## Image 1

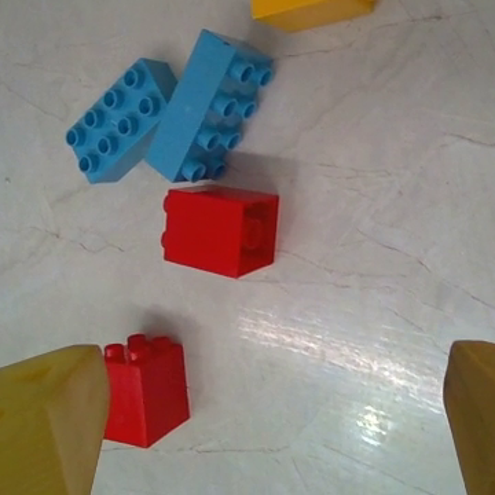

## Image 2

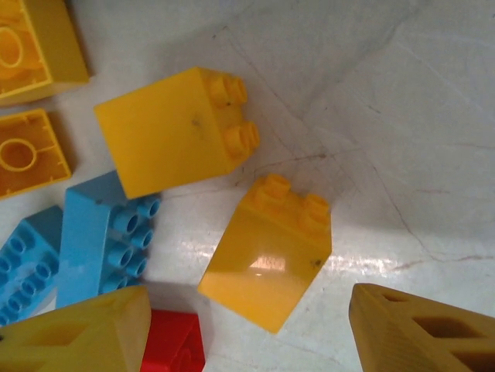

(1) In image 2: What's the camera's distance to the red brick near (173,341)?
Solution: 13.5 cm
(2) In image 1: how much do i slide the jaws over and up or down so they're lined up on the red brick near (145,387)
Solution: Left 5.8 cm, down 12.7 cm
